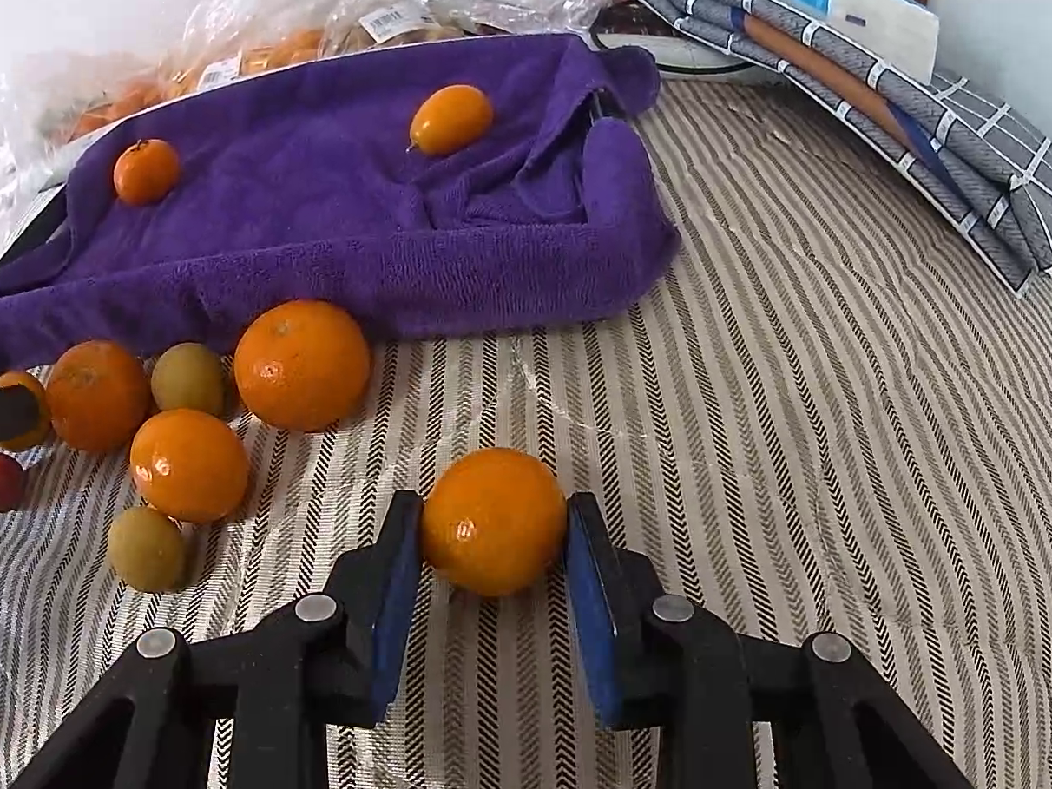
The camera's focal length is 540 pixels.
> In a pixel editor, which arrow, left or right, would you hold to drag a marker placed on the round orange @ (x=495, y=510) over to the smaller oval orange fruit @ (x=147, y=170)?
left
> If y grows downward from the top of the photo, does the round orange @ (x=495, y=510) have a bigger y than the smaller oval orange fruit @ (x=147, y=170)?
yes
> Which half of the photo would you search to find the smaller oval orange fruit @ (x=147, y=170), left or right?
left
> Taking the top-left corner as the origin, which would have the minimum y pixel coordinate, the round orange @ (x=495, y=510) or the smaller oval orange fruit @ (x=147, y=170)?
the smaller oval orange fruit
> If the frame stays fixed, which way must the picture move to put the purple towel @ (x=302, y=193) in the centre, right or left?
right
